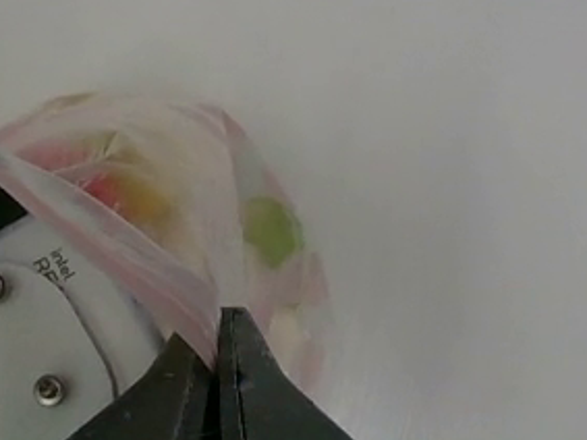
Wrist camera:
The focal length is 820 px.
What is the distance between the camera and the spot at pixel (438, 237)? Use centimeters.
44.5cm
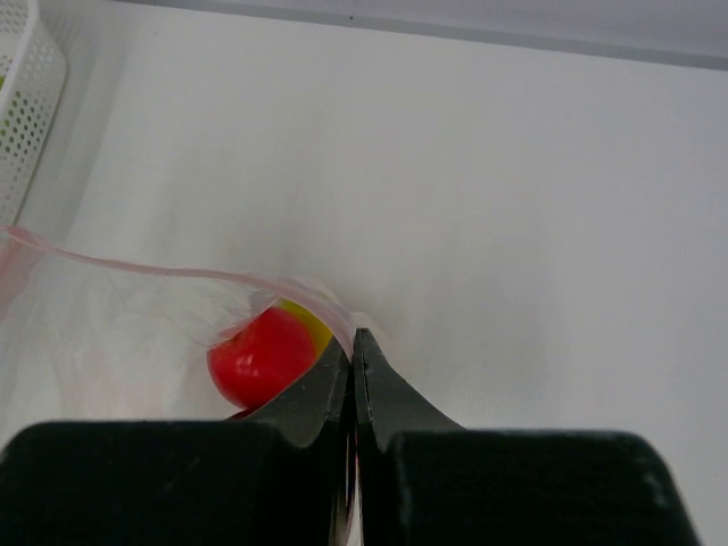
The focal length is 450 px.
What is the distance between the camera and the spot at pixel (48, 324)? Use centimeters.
45.1cm
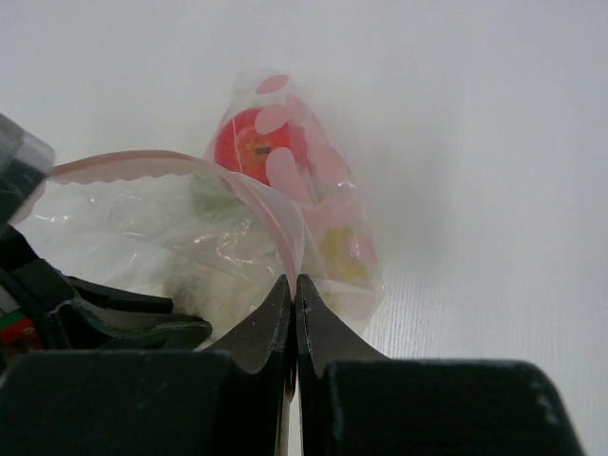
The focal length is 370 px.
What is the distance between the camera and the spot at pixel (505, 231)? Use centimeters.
32.5cm
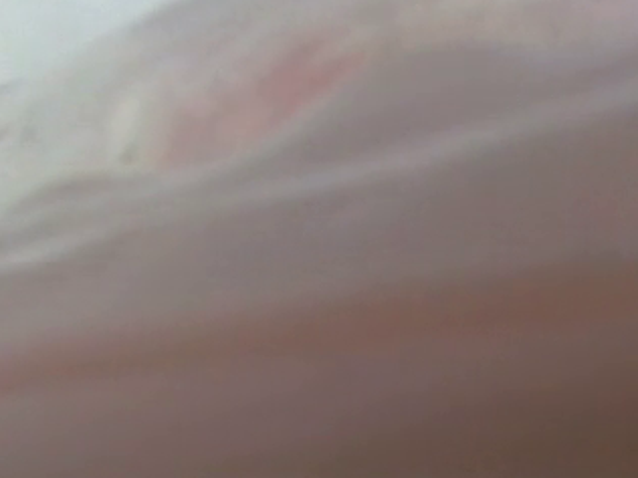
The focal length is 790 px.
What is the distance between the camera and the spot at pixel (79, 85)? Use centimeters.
28.6cm
